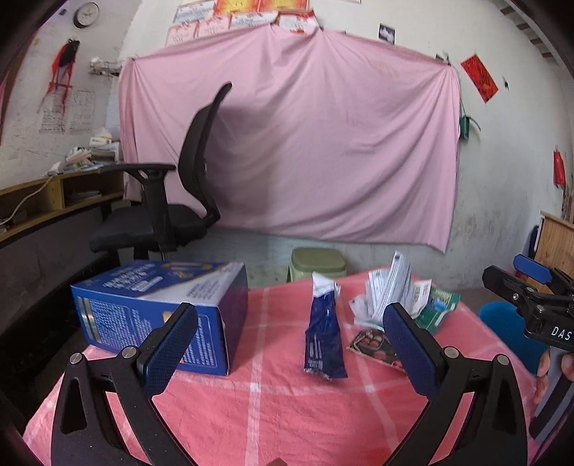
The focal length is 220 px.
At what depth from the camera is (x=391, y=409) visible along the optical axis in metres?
0.128

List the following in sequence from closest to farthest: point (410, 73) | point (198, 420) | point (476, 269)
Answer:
point (198, 420) → point (410, 73) → point (476, 269)

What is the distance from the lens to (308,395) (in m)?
0.151

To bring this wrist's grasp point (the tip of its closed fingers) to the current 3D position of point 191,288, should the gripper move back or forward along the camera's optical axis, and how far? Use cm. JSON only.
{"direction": "forward", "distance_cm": 5.1}

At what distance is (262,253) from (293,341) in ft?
3.103

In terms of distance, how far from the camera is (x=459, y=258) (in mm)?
1155

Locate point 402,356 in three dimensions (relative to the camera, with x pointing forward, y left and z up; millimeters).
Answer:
(77, -50, -50)

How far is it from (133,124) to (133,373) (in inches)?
51.22

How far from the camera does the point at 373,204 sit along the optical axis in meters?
1.013

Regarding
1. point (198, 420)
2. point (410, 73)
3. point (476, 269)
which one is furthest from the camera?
point (476, 269)

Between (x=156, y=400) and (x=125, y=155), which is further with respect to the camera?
(x=125, y=155)

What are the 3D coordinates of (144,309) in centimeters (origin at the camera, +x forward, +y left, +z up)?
(15.0, 12.1, -5.7)

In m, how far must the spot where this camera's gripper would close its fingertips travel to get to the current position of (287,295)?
0.192

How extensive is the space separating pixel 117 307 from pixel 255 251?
3.284ft

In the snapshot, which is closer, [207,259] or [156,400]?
[156,400]

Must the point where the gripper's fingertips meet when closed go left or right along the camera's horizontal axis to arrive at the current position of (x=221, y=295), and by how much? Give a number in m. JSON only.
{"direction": "left", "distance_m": 0.054}

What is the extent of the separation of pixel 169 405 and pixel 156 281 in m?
0.120

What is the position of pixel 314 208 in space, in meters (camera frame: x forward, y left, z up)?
(1.026, -0.125, 0.158)

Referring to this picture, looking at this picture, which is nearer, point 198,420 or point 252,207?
point 198,420

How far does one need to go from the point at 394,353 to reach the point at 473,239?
1.480m

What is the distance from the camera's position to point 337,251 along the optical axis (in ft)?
3.394

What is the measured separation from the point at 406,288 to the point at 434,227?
1070 millimetres

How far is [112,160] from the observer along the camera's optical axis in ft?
2.748

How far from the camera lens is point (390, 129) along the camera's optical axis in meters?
0.902

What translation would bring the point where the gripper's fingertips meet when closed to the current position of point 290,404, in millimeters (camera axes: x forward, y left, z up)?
(12, -2, -97)

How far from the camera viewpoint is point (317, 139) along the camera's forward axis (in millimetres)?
934

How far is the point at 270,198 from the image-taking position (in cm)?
101.8
